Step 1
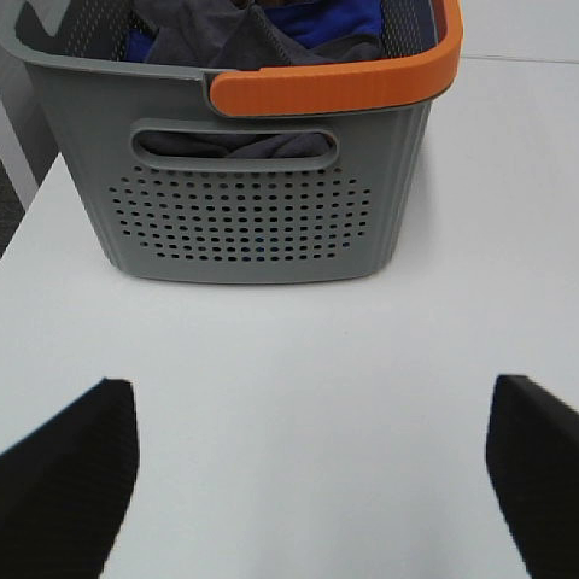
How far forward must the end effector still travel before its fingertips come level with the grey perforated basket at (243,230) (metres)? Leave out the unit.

0.29

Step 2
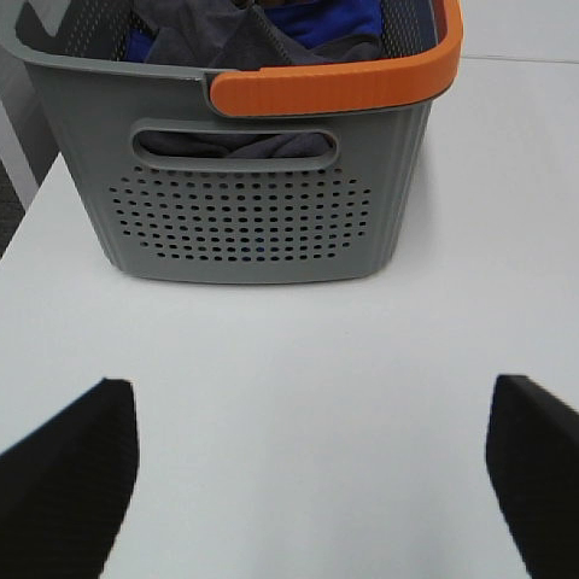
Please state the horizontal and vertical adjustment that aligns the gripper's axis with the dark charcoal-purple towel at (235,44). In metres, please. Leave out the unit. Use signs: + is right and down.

-0.06, -0.07

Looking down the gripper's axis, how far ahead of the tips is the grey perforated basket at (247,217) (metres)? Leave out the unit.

0.28

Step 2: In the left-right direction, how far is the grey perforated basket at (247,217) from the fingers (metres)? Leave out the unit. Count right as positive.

-0.04

